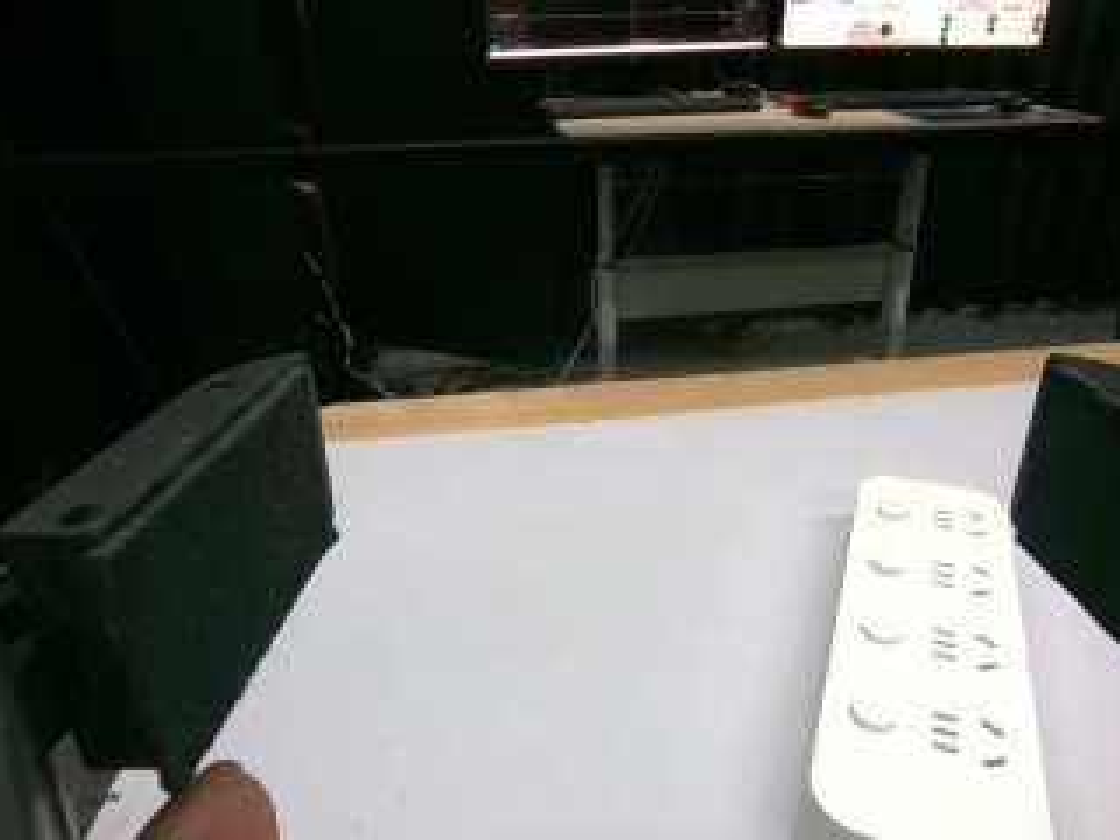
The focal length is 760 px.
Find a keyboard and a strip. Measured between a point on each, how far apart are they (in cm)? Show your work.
Keyboard: pixel (656, 103), depth ≈ 159.5 cm
Strip: pixel (925, 666), depth ≈ 27.4 cm
Gap across the image ≈ 75.8 cm
Depth gap = 159.5 − 27.4 = 132.1 cm
Total distance = √(gap across the image² + depth gap²) = √(75.8² + 132.1²) = 152.3 cm
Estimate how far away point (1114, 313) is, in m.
2.71
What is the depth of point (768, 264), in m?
2.00
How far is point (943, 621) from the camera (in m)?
0.29
